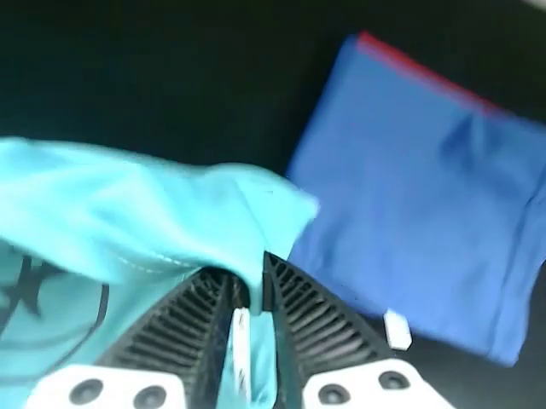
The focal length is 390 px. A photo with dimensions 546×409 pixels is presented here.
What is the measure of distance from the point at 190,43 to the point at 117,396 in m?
0.258

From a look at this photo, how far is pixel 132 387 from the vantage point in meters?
0.073

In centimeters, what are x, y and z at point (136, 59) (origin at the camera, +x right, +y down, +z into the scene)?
(-9.3, -9.9, 27.4)

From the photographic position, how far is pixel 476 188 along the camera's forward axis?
26.0 centimetres

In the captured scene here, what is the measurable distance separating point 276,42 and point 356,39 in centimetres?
6.1

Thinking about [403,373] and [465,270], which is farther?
[465,270]

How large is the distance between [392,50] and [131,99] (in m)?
0.197

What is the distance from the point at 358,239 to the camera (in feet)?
0.787

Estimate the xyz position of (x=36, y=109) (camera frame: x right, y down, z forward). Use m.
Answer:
(-0.156, -0.060, 0.261)

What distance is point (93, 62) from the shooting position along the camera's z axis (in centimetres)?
27.0

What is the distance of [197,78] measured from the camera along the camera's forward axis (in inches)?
10.95

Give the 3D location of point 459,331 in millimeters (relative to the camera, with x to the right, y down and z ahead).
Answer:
(116, 81, 238)

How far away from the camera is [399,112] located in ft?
0.867

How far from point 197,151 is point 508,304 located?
0.226 m

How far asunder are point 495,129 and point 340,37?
128mm

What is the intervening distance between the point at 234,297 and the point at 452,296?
18.0cm

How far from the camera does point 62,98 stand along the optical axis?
0.264 metres

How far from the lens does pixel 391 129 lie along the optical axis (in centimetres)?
26.2

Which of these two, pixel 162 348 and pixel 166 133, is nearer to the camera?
pixel 162 348

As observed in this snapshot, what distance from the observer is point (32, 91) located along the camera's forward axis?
0.859 feet

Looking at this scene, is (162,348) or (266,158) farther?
(266,158)
